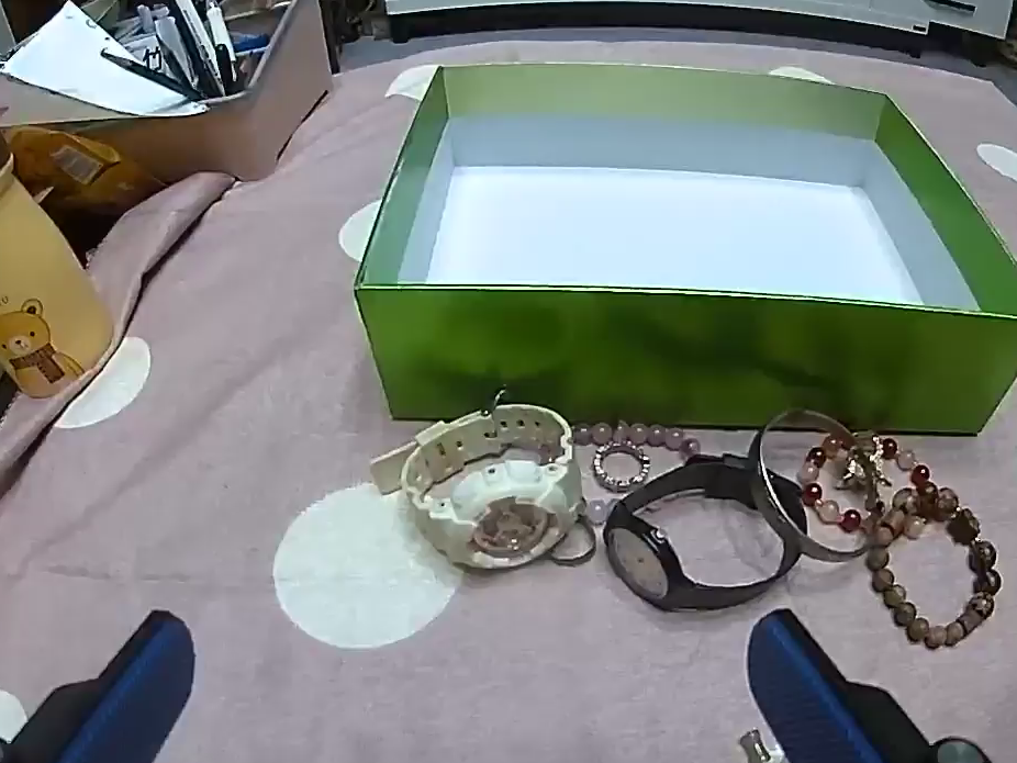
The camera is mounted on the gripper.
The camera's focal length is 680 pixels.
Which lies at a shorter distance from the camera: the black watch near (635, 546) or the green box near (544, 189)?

The black watch is closer.

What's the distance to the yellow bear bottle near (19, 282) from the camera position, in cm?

Around 27.5 cm.

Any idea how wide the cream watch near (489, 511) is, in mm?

Around 58 mm, I'd say.

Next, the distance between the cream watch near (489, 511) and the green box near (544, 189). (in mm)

It's about 240 mm.

